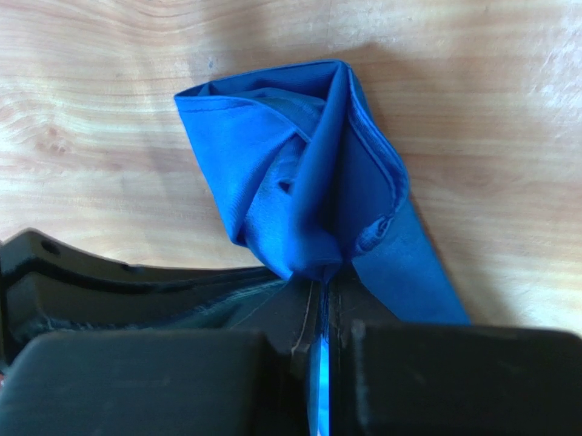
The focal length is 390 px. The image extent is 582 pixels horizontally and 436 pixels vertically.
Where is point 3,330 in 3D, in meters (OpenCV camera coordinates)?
(-0.082, 0.033, 0.119)

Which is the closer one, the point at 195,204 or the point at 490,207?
the point at 490,207

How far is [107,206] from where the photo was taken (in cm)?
25.5

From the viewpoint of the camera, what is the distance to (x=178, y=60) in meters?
0.18

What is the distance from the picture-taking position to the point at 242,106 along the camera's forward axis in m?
0.16

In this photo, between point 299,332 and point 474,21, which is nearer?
point 299,332

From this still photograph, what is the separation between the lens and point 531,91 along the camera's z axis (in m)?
0.12

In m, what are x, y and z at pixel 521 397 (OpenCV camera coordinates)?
(0.018, 0.014, 0.029)

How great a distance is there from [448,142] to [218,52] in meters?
0.10

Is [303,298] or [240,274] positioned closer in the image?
[303,298]

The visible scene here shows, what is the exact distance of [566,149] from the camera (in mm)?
130

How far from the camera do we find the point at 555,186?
0.453ft

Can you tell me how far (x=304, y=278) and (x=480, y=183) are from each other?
85 mm

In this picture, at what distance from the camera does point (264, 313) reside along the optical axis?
0.09 meters

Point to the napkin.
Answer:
[296, 172]

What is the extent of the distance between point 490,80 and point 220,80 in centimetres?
10.4

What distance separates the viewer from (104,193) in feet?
0.82

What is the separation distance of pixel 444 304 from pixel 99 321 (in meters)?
0.15
